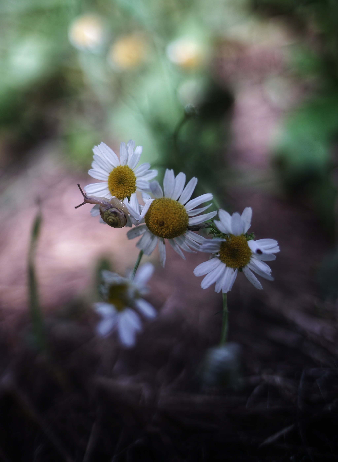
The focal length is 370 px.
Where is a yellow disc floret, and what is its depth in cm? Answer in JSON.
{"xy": [167, 218], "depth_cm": 9.1}
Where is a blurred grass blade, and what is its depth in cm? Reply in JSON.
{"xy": [33, 286], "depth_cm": 11.8}
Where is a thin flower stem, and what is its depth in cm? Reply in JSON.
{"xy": [224, 320], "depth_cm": 10.1}
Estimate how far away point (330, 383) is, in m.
0.119
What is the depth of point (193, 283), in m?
0.165
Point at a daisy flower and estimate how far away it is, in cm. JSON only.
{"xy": [170, 216], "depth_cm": 9.1}
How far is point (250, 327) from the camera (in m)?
0.142
